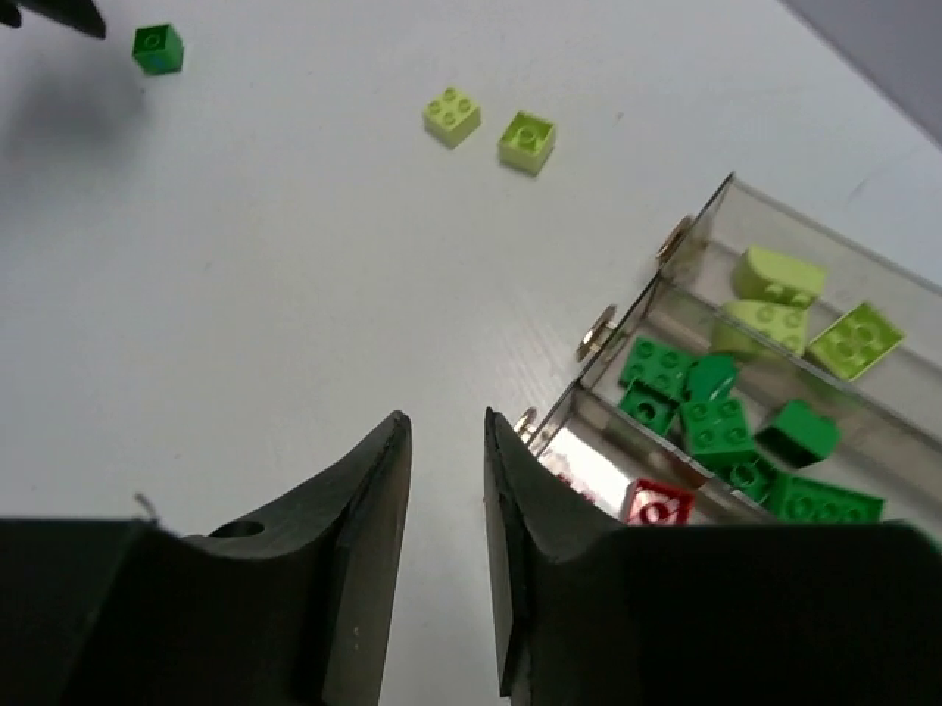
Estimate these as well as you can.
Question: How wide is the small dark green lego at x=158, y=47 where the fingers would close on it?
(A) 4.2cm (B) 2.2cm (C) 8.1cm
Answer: A

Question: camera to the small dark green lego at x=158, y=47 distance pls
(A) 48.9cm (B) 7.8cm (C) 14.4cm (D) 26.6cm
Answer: A

